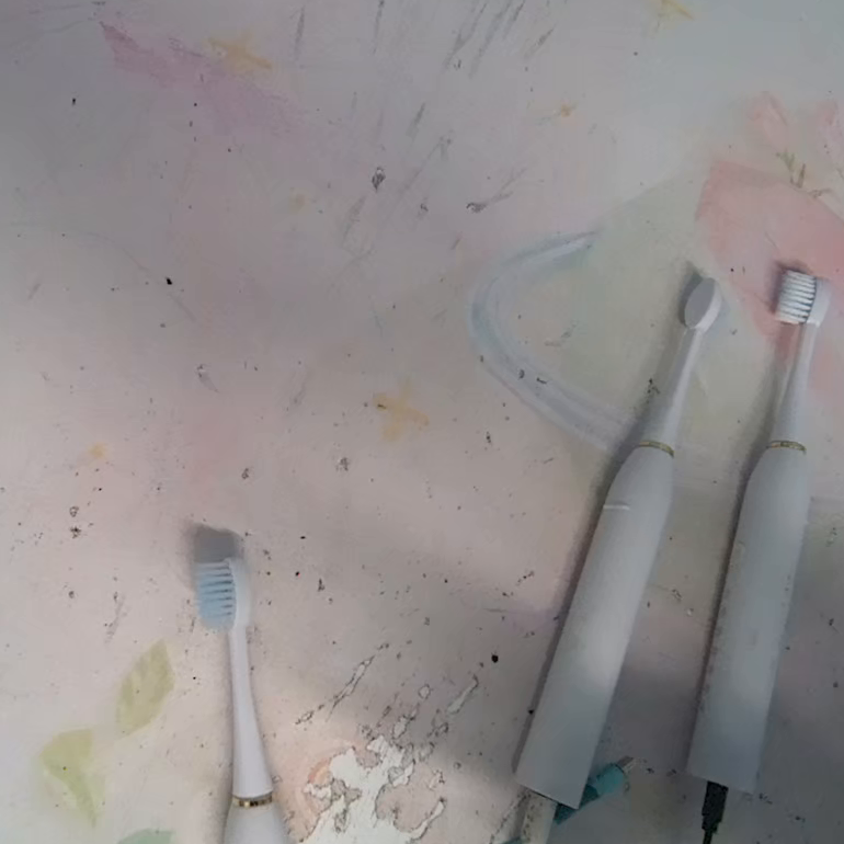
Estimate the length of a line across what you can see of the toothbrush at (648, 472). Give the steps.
True size ≈ 21.5 cm
Opposite edges: (545, 795), (710, 279)
Size in pixels = √((710 - 545)² + (795 - 279)²) = 542 px
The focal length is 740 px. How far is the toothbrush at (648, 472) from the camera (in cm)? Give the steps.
Distance from the camera = focal length · true size / size in pixels = 740 · 21.5 / 542 = 29.4 cm
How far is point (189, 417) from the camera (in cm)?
26.3
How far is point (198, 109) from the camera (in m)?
0.270
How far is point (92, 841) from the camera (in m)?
0.248
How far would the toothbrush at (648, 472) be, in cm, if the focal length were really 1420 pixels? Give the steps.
Distance from the camera = focal length · true size / size in pixels = 1420 · 21.5 / 542 = 56.3 cm
